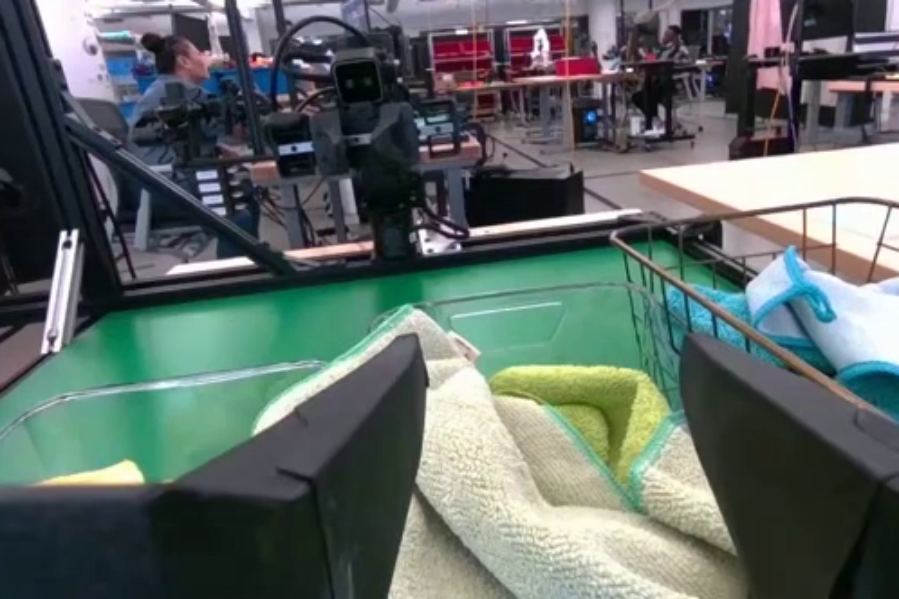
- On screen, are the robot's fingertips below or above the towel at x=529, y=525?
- Above
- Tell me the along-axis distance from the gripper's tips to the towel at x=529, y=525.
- Approx. 3.6 cm
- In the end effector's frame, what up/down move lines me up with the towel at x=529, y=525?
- 7.1 cm down
